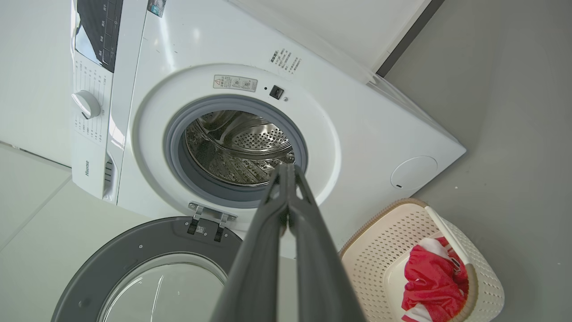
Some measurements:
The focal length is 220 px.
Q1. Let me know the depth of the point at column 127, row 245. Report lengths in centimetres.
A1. Around 51.1 centimetres.

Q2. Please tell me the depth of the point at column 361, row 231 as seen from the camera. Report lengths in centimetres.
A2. Roughly 54.5 centimetres.

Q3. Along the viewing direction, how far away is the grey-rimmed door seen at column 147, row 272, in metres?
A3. Its depth is about 0.500 metres.

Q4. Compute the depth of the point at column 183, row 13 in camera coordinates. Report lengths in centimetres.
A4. It's roughly 33.3 centimetres from the lens.

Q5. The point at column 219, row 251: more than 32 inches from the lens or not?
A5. no

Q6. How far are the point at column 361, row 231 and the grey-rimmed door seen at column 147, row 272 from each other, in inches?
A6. Straight line: 20.3 inches.

